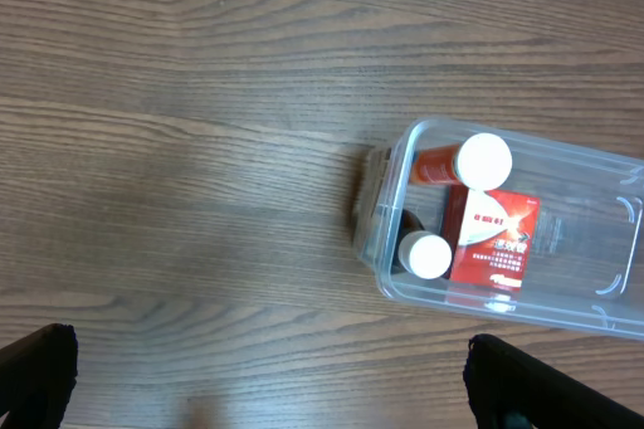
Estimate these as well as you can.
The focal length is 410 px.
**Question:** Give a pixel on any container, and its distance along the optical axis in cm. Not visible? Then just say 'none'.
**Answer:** <577, 234>, 41.0 cm

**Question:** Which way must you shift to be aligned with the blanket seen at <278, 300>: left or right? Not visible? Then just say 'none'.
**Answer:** none

